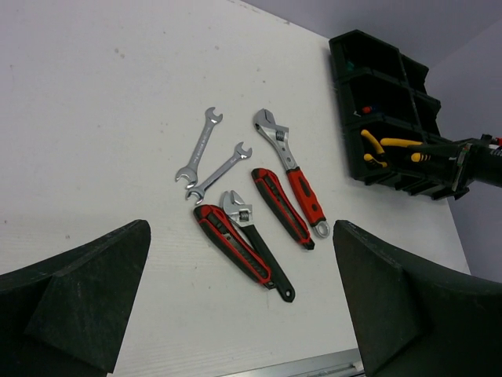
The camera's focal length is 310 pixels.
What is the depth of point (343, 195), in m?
0.597
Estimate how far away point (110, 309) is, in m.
0.109
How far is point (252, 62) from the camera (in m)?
0.602
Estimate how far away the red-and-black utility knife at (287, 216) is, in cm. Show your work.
True span ≈ 15.3 cm
Endpoints: (258, 168), (307, 249)
Apparent span = √((307 - 258)² + (249 - 168)²) = 95 px
Depth = focal length × true span / apparent span = 310 × 15.3 / 95 = 49.9 cm
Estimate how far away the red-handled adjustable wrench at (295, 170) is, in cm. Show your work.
True span ≈ 24.8 cm
Endpoints: (261, 109), (329, 231)
Apparent span = √((329 - 261)² + (231 - 109)²) = 140 px
Depth = focal length × true span / apparent span = 310 × 24.8 / 140 = 54.9 cm
